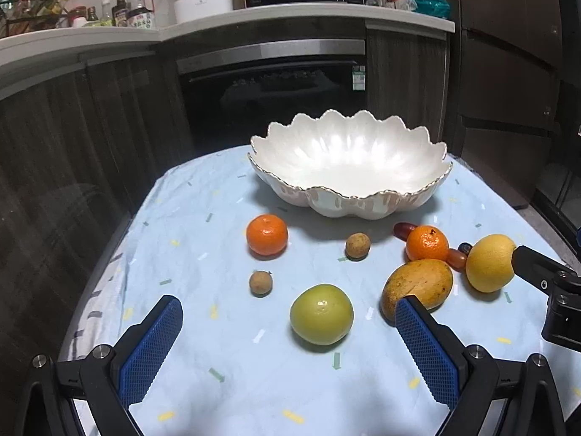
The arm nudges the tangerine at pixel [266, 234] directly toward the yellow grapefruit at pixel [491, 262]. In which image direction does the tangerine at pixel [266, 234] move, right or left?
right

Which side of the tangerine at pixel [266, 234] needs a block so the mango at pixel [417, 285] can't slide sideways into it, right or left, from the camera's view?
right

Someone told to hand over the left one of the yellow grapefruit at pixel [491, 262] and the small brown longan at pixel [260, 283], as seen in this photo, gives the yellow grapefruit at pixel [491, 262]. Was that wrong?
yes

